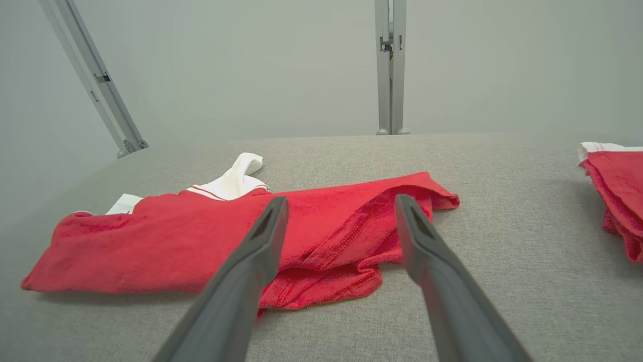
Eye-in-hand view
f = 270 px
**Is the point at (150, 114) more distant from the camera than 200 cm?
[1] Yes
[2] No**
2

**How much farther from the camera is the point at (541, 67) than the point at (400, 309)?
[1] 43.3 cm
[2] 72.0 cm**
1

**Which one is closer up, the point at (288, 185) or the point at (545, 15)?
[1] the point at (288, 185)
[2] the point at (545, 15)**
1

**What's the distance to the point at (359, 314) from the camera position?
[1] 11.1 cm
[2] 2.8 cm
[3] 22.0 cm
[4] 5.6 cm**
3

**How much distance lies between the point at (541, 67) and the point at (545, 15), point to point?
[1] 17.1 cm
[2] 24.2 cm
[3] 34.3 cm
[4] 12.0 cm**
4

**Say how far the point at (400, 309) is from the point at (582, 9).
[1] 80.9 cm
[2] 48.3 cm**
1

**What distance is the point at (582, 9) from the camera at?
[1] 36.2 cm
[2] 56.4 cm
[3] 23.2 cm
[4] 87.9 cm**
2

